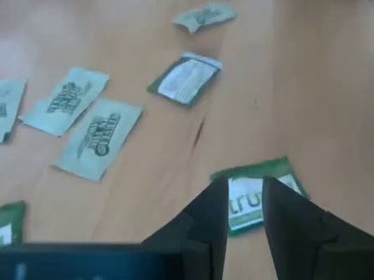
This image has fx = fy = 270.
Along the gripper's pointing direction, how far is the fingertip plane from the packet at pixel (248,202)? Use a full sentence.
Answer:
Ignoring sideways offset, the packet at pixel (248,202) is ahead of the fingertips along the gripper's pointing direction by 3.8 centimetres.
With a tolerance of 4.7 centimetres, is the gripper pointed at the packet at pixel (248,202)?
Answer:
Yes.
